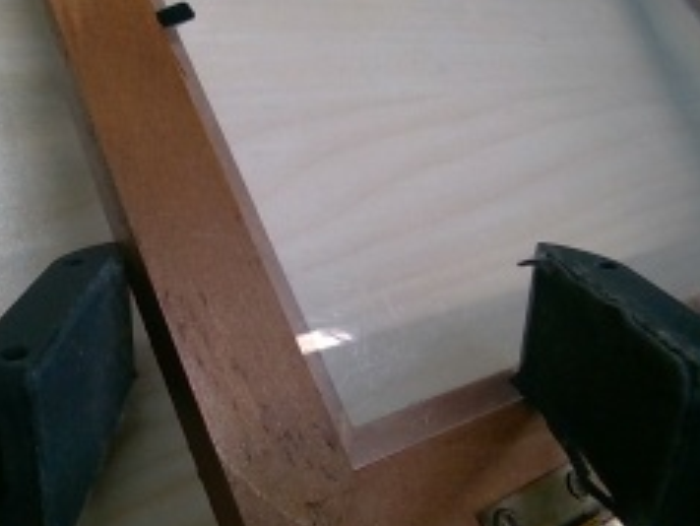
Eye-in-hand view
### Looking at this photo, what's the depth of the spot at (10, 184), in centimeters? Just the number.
11.2

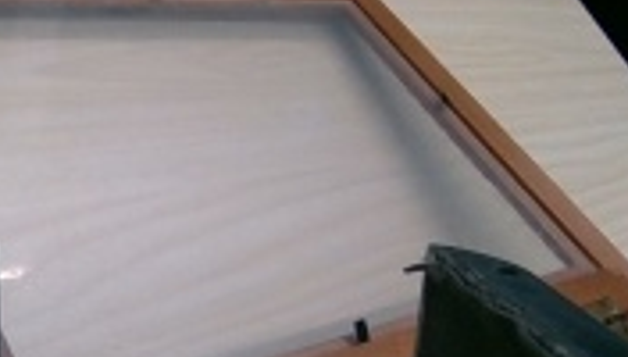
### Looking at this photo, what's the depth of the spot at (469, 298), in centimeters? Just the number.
9.5

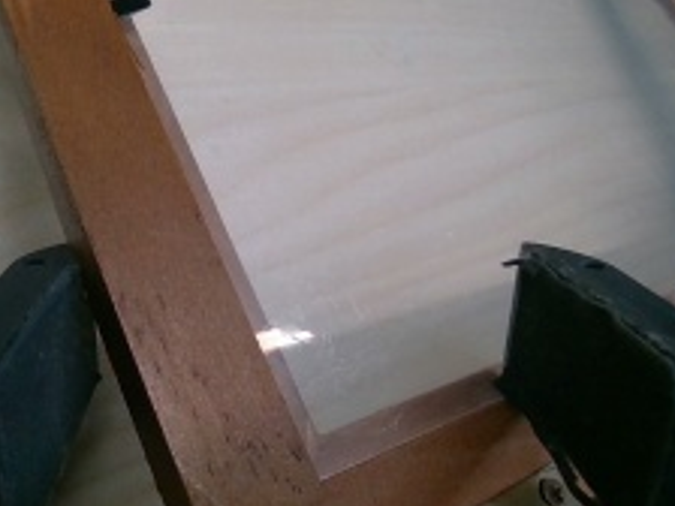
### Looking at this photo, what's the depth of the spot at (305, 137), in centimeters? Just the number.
15.8

